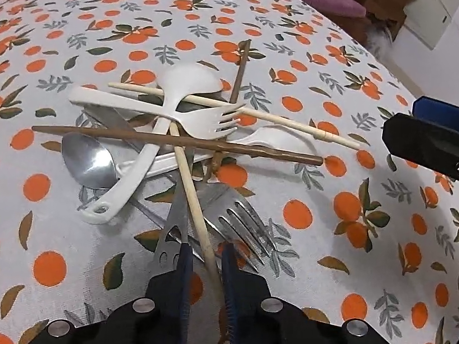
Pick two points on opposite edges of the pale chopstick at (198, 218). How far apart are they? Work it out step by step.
True size ~ 9.6 cm
Endpoints: (179, 146), (221, 305)
Apparent size = sqrt((221 - 179)**2 + (305 - 146)**2) = 164 px
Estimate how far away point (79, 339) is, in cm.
6.5
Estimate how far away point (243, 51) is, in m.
0.277
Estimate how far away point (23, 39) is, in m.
0.251
